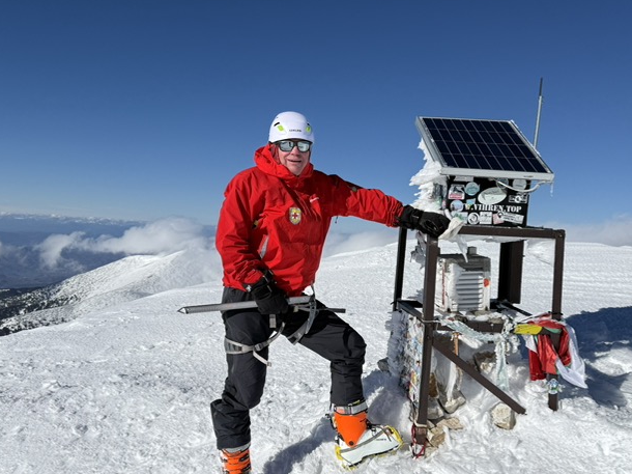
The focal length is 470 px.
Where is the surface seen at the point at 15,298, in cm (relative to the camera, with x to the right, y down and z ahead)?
(-4079, 839, 6544)

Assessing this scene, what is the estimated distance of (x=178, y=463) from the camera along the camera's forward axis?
4.35 metres

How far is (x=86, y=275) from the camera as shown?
48.4m

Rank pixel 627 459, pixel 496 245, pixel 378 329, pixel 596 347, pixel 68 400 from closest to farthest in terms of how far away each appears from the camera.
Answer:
pixel 627 459
pixel 68 400
pixel 596 347
pixel 378 329
pixel 496 245

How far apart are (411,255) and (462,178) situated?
1.07 m

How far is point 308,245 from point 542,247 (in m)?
15.7

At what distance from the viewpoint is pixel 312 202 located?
4.03m

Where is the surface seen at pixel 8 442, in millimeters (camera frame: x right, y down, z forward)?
(-3032, 2034, 4701)

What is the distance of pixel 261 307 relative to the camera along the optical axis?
3649mm

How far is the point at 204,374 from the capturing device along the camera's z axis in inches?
274

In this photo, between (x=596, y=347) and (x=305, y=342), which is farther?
(x=596, y=347)

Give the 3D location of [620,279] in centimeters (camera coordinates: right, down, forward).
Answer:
(892, 124, 1330)

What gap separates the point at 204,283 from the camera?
676 inches

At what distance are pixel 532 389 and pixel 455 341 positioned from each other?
90 cm

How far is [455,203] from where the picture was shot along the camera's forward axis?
14.6ft

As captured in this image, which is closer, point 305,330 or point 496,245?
point 305,330

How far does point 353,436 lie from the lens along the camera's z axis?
4057mm

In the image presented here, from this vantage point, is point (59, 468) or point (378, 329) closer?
point (59, 468)

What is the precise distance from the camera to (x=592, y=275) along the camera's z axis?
45.6 ft

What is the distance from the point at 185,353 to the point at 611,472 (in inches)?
250

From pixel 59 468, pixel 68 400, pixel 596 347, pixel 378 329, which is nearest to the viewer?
pixel 59 468

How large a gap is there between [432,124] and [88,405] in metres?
5.16

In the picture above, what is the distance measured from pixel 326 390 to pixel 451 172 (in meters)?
3.22
